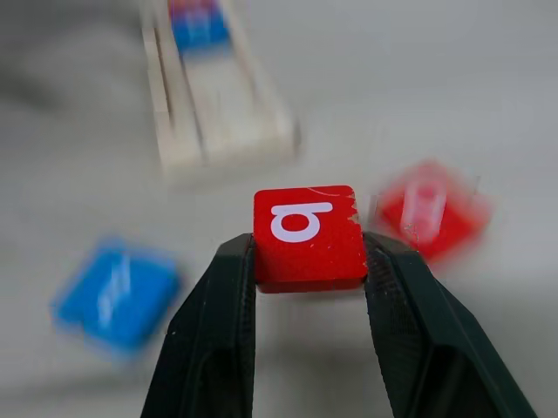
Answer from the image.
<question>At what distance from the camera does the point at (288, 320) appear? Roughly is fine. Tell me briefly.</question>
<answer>Roughly 0.10 metres.</answer>
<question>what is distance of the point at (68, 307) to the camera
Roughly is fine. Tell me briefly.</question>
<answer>Estimated at 0.10 metres.</answer>
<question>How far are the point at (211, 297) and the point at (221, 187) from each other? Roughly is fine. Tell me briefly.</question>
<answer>Close to 0.08 metres.</answer>
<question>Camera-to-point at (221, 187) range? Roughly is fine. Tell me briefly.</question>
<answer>Looks like 0.14 metres.</answer>
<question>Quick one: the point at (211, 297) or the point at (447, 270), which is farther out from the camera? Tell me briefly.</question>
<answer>The farther one is the point at (447, 270).</answer>
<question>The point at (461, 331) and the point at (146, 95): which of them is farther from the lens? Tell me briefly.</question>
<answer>The point at (146, 95) is the more distant one.</answer>
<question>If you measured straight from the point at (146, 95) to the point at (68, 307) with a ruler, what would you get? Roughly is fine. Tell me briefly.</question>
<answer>0.12 metres</answer>
